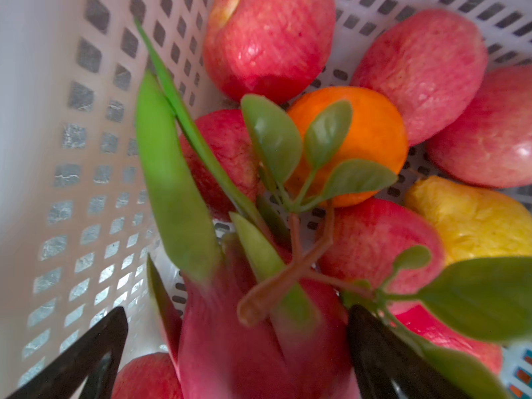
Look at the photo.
Estimate the straight-line distance from the gripper tips to the red apple at (268, 39). Give it in m. Use a full sentence.
From the end effector fingertips to the red apple at (268, 39) it is 0.108 m.
what correction lines the end effector up with the yellow fruit at (483, 223)? horizontal and vertical
Give it in m. Use a full sentence.
In the wrist camera view, aligning the jaws with the yellow fruit at (483, 223) takes a move of 0.129 m right and 0.024 m up.
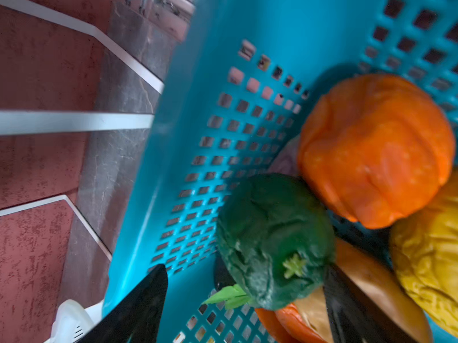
Estimate the straight-line distance from the gripper tips to the dark green round vegetable. Give it in m. Use a full sentence.
From the end effector fingertips to the dark green round vegetable it is 0.029 m.
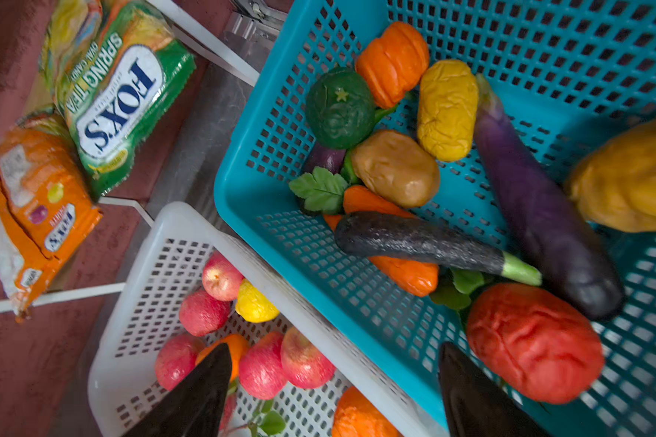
Estimate the straight-line distance from the gripper tips to the rough red round fruit at (537, 342). Give it in m. Use a full sentence.
From the end effector fingertips to the rough red round fruit at (537, 342) it is 0.145 m.
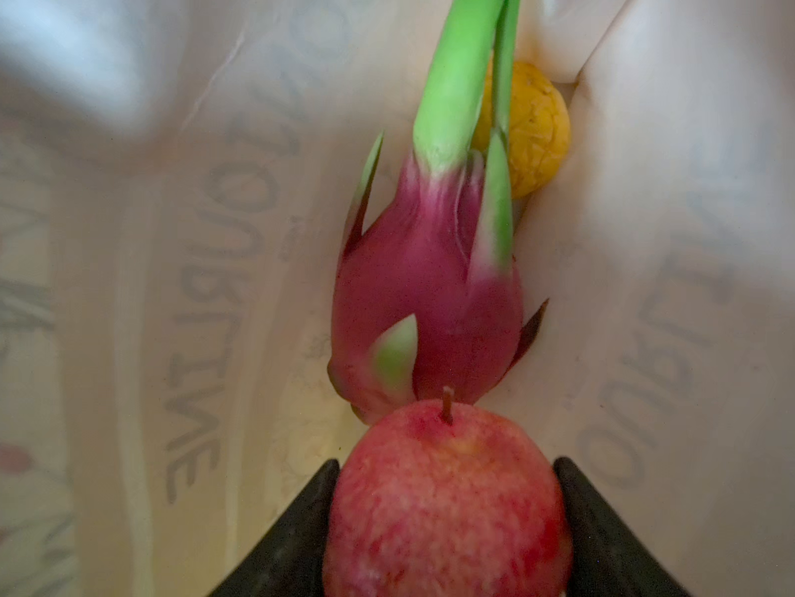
Estimate the straight-line distance from the gripper tips to the red apple. Give it in m. Use a full sentence.
From the end effector fingertips to the red apple it is 0.032 m.
